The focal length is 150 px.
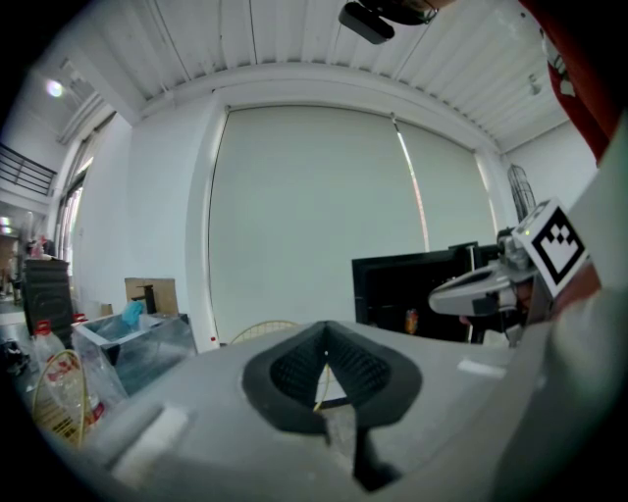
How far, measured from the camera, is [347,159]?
1.135m

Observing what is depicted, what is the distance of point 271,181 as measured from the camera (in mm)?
1032

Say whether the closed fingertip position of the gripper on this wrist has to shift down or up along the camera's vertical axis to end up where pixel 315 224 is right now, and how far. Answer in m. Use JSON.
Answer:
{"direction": "up", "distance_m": 0.237}

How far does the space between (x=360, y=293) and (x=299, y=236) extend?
0.716m

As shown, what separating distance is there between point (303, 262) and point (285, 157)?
2.785 ft

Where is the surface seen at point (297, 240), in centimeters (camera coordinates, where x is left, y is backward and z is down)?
(16.6, -103.5, -6.1)

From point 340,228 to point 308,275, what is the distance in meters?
0.412

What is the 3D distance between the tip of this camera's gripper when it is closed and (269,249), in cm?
96.9

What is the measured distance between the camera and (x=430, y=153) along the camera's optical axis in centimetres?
130.1

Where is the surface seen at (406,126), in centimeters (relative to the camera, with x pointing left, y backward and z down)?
(-99.7, -128.9, -143.4)

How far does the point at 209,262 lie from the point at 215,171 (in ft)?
2.413

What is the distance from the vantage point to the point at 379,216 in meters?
1.142

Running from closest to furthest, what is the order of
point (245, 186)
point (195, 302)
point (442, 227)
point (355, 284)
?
point (355, 284) < point (195, 302) < point (245, 186) < point (442, 227)

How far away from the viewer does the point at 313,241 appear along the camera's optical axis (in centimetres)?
105.1

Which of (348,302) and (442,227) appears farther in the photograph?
(442,227)

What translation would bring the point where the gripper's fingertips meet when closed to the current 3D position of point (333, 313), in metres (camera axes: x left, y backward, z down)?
(-0.079, -0.927, 0.419)

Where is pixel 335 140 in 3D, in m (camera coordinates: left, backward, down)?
(-0.121, -1.133, -0.963)

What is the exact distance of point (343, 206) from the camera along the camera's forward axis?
3.607ft

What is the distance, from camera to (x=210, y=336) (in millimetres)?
815

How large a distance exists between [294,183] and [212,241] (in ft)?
2.468

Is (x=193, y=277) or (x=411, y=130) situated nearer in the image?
(x=193, y=277)

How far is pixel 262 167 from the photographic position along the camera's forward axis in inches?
40.48

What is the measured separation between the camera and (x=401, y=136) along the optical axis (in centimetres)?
126.2

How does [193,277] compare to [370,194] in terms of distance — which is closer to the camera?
[193,277]

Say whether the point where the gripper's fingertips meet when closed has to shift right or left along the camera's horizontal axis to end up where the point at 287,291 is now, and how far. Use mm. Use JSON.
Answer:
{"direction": "left", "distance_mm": 242}

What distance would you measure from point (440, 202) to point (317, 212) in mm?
1299

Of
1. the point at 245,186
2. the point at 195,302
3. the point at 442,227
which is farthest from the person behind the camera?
the point at 442,227
